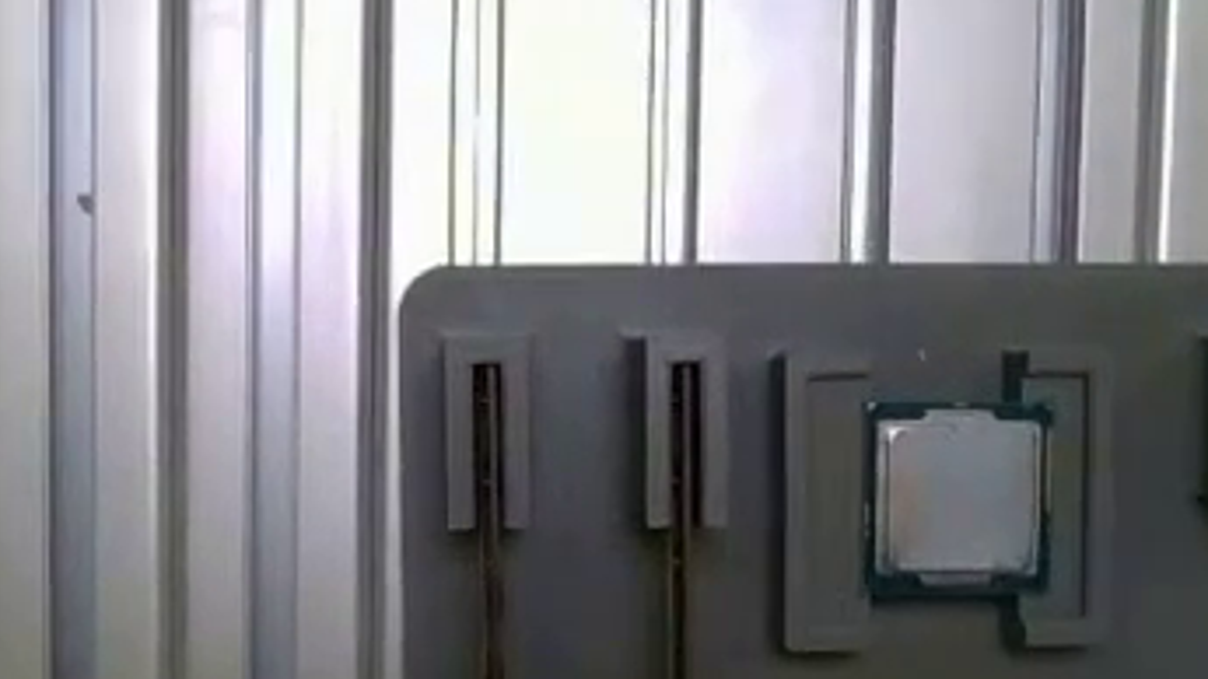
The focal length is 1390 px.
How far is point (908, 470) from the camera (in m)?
0.262
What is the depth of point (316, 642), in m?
0.276
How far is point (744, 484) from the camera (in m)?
0.270
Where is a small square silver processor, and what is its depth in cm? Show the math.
Position in the image: (957, 470)
Endpoints: (957, 407), (957, 586)
Span in the image = 586 - 407 = 179 px
Actual span ≈ 3.4 cm
Distance = focal length * actual span / span in the image = 1390 * 3.4 / 179 = 26.4 cm
